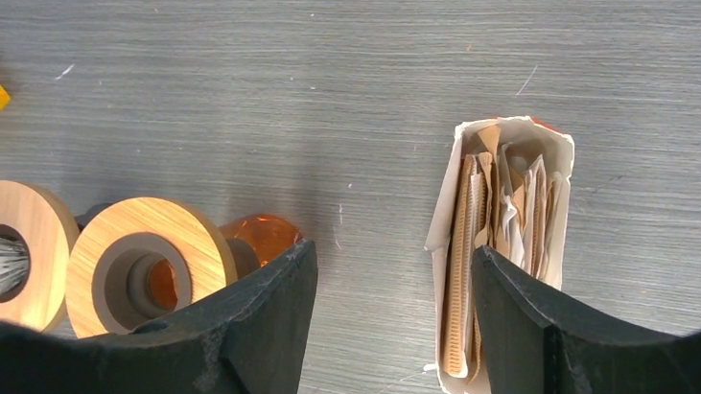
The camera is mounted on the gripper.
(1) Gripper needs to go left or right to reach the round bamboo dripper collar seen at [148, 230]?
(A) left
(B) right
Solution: A
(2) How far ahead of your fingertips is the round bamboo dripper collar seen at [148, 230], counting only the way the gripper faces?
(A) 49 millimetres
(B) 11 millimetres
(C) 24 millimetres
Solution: A
